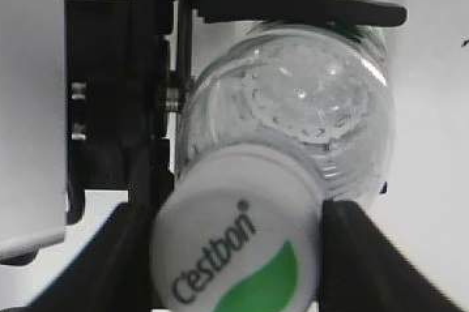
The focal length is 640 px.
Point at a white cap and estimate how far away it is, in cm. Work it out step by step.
Location: (237, 227)
Edges: (152, 240), (317, 246)
Span in the image = sqrt((317 - 152)^2 + (246 - 240)^2) = 165 px
Actual span ≈ 2.8 cm
Depth = focal length * actual span / span in the image = 640 * 2.8 / 165 = 10.9 cm
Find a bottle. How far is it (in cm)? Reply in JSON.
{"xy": [286, 125], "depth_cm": 16.1}
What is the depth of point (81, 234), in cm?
33.8
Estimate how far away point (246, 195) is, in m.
0.105
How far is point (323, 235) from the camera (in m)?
0.112
